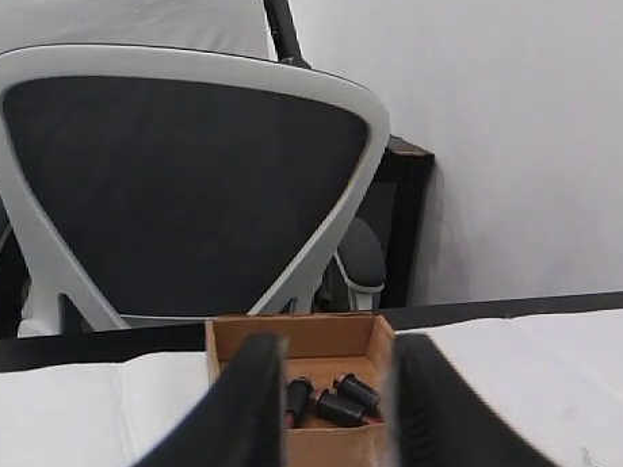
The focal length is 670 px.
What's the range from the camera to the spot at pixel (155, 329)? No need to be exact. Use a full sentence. Seen from the camera, the spot at pixel (155, 329) lies at a depth of 0.62 m.
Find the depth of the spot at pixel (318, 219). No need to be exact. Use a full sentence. The camera sees the spot at pixel (318, 219) at a depth of 0.82 m.
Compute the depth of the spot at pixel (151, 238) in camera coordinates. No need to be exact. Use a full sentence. The camera is separated from the spot at pixel (151, 238) by 0.78 m.
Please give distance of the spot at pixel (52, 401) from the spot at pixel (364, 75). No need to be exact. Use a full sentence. The real-world distance between the spot at pixel (52, 401) and the spot at pixel (364, 75) is approximately 1.52 m.
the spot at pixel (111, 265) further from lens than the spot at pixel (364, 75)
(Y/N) N
